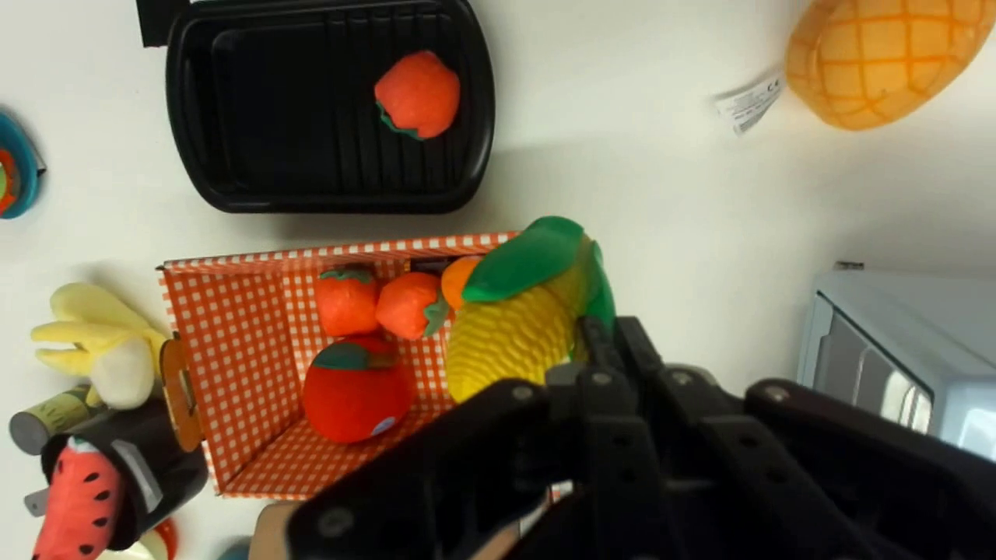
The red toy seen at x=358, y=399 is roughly 3 inches across.
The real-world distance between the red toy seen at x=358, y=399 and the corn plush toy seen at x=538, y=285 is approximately 10 inches.
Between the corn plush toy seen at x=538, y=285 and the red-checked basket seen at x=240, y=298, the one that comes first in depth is the corn plush toy.
